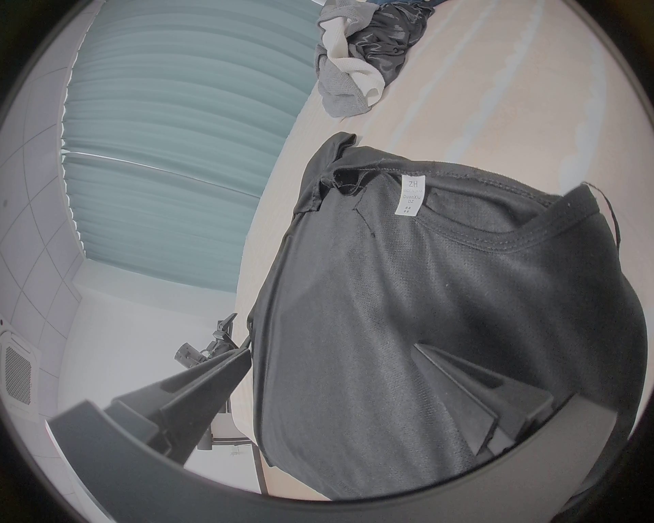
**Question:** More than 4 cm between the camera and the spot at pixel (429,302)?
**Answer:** Yes.

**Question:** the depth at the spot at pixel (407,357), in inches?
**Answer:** 3.8 in.

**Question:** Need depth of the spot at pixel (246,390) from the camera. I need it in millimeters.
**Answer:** 465 mm.

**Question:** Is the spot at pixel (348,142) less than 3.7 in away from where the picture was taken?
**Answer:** No.

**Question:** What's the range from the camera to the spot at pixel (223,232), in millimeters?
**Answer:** 1753 mm.

